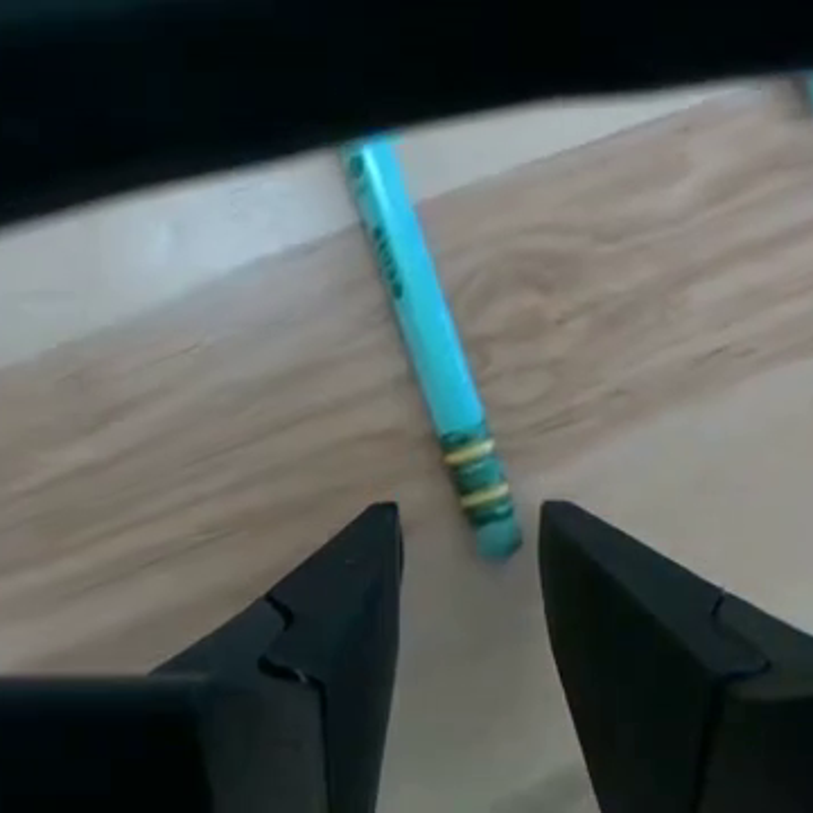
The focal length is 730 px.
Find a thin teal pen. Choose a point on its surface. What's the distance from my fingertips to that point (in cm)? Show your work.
Where the fingertips would meet: pixel (472, 541), depth ≈ 11.0 cm
Thin teal pen: pixel (371, 161), depth ≈ 10.8 cm
Forward = object depth − fingertip depth = 10.8 − 11.0 = -0.2 cm
Right of the fingertips ≈ -1.5 cm
Down from the fingertips ≈ -5.6 cm
Distance = √(forward² + right² + down²) = √((-0.2)² + (-1.5)² + (-5.6)²) = 5.8 cm
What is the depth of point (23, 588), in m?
0.101
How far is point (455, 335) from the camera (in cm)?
11.0
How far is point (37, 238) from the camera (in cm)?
10.3
